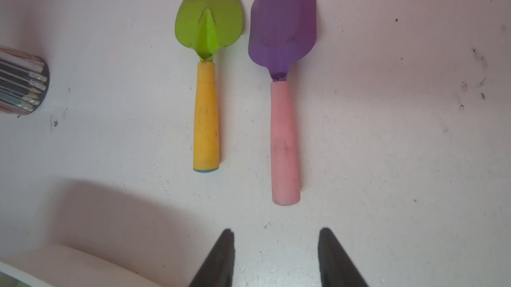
As the camera sees it, on which side, left or right, is the purple-bladed shovel seen at (284, 129) free to be touched without a sideways swipe also catching the green-bladed shovel seen at (205, 109)?
right

If the arm must grab whichever item is horizontally nearer the left edge of the image, which does it take, the purple-bladed shovel seen at (284, 129) or the green-bladed shovel seen at (205, 109)?
the green-bladed shovel

